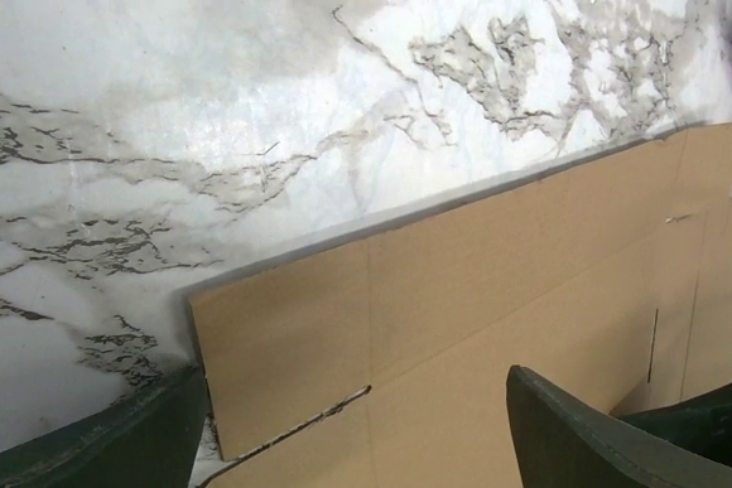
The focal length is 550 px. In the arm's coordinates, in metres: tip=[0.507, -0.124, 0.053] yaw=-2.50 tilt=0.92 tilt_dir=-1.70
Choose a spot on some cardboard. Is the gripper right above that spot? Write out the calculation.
Cardboard: at (555, 278)
Spot straight below the gripper: (289, 350)
Gap right in the picture ≈ 0.156 m
Gap up in the picture ≈ 0.000 m
Picture right, in the arm's axes = (cos(yaw), sin(yaw)) = (cos(-2.50), sin(-2.50)) = (-0.801, -0.598)
Picture up, in the arm's axes = (-sin(yaw), cos(yaw)) = (0.598, -0.801)
Move = gap right × picture right + gap up × picture up = 0.156 × (-0.801, -0.598) + 0.000 × (0.598, -0.801) = (-0.125, -0.093) m
New position = tip + move = (0.507, -0.124) + (-0.125, -0.093) = (0.382, -0.217) m
Length of the move = √((-0.125)² + (-0.093)²) = 0.156 m
Lined up (within 0.02 m)? 0.156 ≥ 0.02, so no
